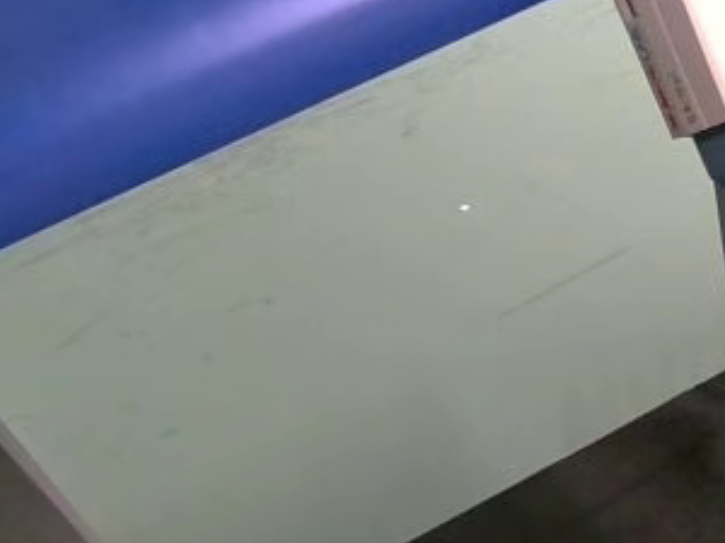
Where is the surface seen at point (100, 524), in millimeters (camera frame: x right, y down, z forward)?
(-185, 182, 700)

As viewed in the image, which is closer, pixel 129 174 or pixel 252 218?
pixel 129 174

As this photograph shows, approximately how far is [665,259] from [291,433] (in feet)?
1.075

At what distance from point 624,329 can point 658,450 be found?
0.381 meters

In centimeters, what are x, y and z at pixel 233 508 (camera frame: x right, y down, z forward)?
(-9.5, 17.7, 71.8)

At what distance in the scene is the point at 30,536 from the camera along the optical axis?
1.044ft

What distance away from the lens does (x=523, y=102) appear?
701 mm

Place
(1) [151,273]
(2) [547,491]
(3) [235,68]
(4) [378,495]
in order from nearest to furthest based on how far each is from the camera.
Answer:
(3) [235,68]
(2) [547,491]
(1) [151,273]
(4) [378,495]

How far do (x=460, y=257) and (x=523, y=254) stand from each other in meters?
0.051

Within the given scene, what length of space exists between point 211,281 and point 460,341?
19.0cm

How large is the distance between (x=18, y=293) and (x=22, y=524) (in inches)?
14.50

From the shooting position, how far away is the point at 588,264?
73.9 cm

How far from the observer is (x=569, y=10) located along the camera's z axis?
2.291 ft

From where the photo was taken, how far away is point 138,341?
0.681 metres

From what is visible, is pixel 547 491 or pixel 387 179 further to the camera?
pixel 387 179

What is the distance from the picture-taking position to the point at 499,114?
70.0 centimetres

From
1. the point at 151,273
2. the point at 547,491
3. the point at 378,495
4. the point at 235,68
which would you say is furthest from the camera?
the point at 378,495

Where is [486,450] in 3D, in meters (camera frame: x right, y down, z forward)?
(0.100, 0.144, 0.754)

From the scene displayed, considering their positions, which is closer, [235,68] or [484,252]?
[235,68]

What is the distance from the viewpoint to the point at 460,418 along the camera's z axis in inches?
29.27

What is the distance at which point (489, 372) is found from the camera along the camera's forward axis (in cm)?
74.1

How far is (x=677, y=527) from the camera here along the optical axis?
338mm

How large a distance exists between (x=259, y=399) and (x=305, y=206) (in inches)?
5.69
